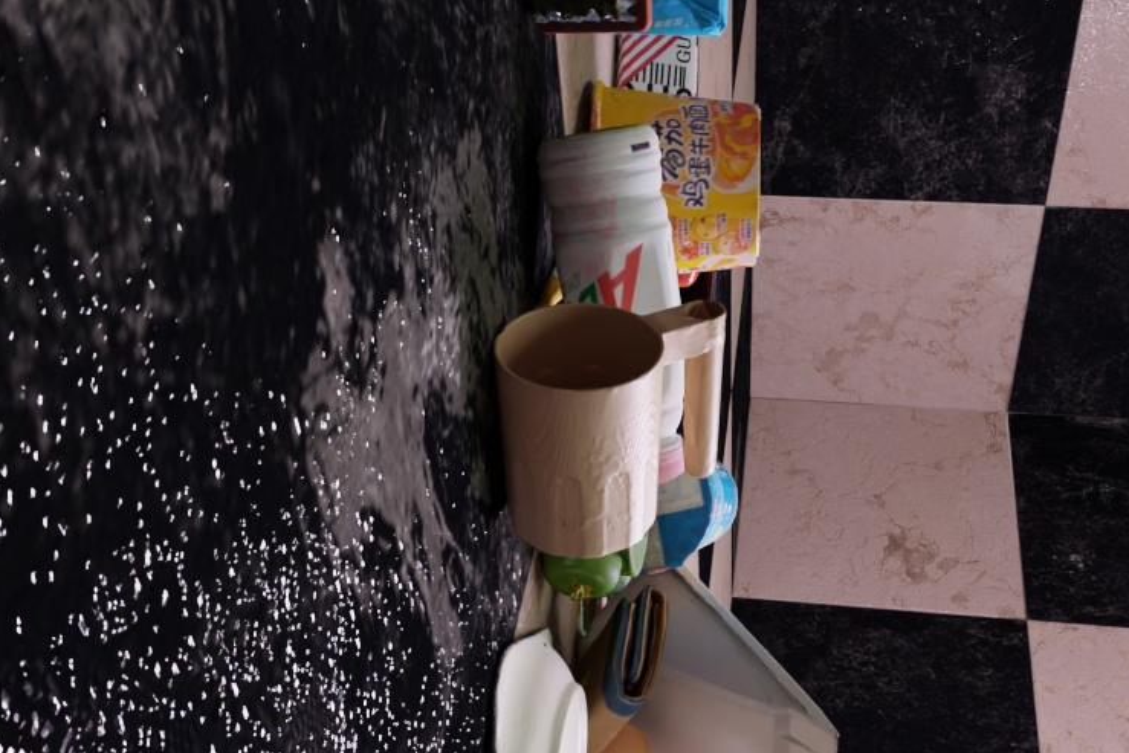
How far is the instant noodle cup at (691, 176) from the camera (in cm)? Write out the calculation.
Edges: (678, 96), (679, 271)
Actual size ≈ 11.7 cm
Size in pixels = √((679 - 678)² + (271 - 96)²) = 175 px
Focal length ≈ 1400 px
Depth = focal length × actual size / size in pixels = 1400 × 11.7 / 175 = 93.6 cm
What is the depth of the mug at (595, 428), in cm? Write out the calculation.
Edges: (597, 303), (597, 558)
Actual size ≈ 13.0 cm
Size in pixels = 558 - 303 = 255 px
Depth = focal length × actual size / size in pixels = 1400 × 13.0 / 255 = 71.4 cm
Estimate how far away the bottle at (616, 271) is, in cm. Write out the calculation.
Edges: (609, 128), (659, 482)
Actual size ≈ 19.8 cm
Size in pixels = √((659 - 609)² + (482 - 128)²) = 358 px
Depth = focal length × actual size / size in pixels = 1400 × 19.8 / 358 = 77.4 cm
